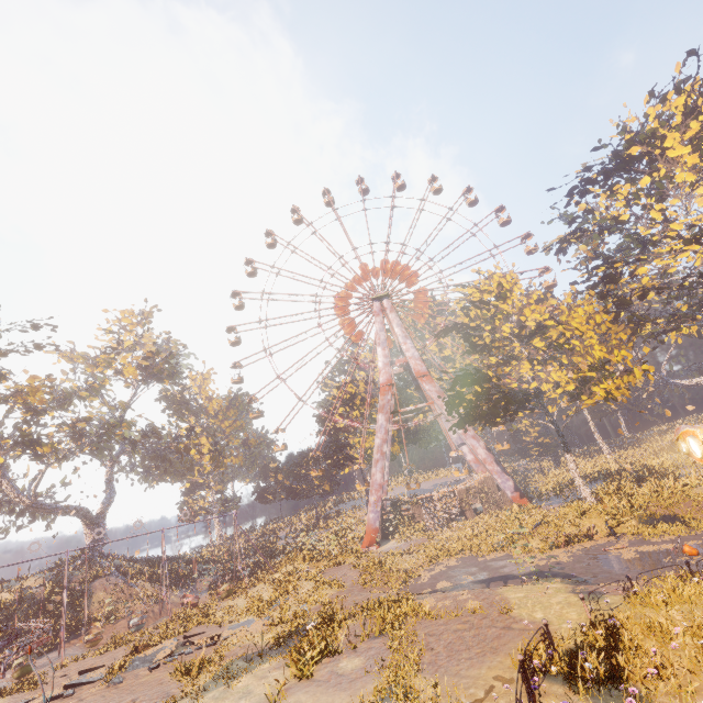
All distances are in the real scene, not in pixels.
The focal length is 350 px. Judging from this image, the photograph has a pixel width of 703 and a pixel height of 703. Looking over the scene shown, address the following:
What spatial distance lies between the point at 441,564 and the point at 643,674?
1727 centimetres

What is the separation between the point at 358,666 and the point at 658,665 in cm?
848

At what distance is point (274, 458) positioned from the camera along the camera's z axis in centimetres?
7506

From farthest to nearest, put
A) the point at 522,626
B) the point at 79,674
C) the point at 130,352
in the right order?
the point at 130,352 → the point at 79,674 → the point at 522,626

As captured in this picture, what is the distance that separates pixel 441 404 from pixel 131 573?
3446cm

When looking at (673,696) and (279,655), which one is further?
(279,655)

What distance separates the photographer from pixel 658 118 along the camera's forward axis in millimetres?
30984

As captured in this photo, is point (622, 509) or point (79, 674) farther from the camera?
point (622, 509)

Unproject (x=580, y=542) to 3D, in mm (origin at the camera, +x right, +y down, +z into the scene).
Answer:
(13968, 11623, 21438)

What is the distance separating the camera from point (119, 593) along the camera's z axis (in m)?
30.4

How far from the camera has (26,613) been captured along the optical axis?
1017 inches

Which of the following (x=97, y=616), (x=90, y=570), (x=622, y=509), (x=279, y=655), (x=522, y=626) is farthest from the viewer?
(x=90, y=570)

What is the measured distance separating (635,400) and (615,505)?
219 ft

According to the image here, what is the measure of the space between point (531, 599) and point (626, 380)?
673 inches

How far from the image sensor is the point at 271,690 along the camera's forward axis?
38.1ft

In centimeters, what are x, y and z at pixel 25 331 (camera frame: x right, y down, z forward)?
(-2613, -163, 2820)

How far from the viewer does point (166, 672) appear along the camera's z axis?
52.1ft

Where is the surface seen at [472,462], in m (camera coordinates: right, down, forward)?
(14.43, 13.25, 41.78)

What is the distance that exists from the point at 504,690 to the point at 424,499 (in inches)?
1130

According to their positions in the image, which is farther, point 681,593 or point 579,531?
point 579,531

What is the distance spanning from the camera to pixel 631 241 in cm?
3700

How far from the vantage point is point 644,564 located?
16.0 metres

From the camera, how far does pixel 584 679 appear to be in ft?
27.5
